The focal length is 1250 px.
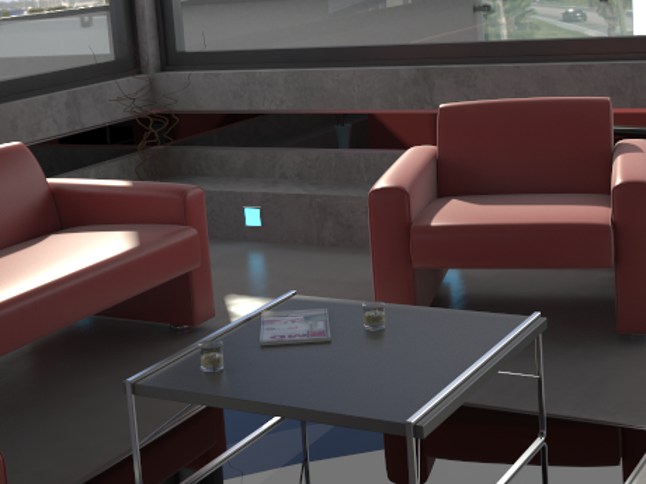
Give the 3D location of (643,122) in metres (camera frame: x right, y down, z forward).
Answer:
(1.63, -0.62, 6.49)

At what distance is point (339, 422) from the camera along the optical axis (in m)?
3.46

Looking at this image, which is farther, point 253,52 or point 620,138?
point 253,52

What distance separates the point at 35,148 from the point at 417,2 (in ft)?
7.67

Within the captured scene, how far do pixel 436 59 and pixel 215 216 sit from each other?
63.0 inches

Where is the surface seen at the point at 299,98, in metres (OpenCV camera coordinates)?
(-0.14, -0.86, 7.41)

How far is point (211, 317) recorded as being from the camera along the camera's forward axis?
5.75 m

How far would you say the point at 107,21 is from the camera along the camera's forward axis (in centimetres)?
770

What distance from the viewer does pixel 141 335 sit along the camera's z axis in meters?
5.68

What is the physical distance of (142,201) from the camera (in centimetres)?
559

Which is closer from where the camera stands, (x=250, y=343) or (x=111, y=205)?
(x=250, y=343)

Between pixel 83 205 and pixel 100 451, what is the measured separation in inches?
66.0

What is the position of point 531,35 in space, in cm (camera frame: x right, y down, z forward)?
(114, -113, 685)

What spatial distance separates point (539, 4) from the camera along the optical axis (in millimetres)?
6780

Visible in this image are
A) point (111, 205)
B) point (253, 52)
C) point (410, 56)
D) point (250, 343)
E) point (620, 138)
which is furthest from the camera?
point (253, 52)

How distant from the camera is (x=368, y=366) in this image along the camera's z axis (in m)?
3.81

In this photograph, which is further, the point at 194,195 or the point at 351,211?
the point at 351,211

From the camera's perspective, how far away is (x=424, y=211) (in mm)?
5497

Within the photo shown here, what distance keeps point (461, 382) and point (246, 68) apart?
4.40m

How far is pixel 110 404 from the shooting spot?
484 centimetres

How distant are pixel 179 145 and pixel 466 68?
203cm

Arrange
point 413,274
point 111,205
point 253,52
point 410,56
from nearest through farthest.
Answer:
point 413,274 < point 111,205 < point 410,56 < point 253,52

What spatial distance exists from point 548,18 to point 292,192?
5.62 feet
